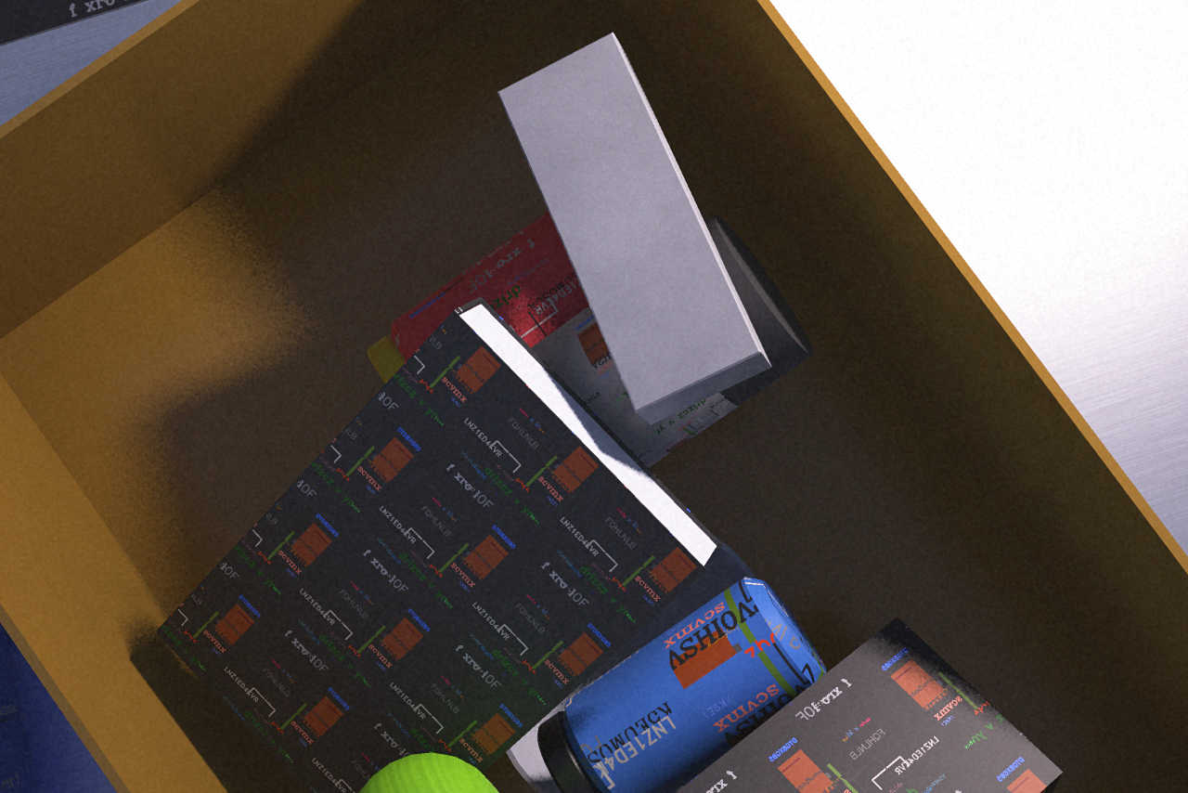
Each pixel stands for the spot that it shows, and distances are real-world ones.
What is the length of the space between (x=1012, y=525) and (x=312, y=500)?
0.379 meters

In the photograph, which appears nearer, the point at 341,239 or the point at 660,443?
the point at 660,443

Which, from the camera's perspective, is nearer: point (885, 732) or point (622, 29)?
point (885, 732)

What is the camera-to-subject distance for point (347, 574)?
0.702 m

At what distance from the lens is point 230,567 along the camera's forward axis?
718 millimetres

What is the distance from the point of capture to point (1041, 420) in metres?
0.687

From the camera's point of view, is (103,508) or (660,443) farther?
(103,508)

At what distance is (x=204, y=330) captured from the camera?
0.871m

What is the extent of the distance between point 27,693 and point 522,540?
341mm

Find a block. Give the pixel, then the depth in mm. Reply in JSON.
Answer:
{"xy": [632, 231], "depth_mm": 674}

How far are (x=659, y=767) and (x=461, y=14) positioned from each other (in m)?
0.421

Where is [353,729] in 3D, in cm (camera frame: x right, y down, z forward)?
(-10.8, 14.9, 72.0)

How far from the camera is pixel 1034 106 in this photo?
886 millimetres

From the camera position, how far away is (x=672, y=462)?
866 mm

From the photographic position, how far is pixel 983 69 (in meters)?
0.888

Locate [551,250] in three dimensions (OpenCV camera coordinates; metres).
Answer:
(-0.021, -0.072, 0.791)

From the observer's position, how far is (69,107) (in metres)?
0.675

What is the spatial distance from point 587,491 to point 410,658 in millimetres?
115
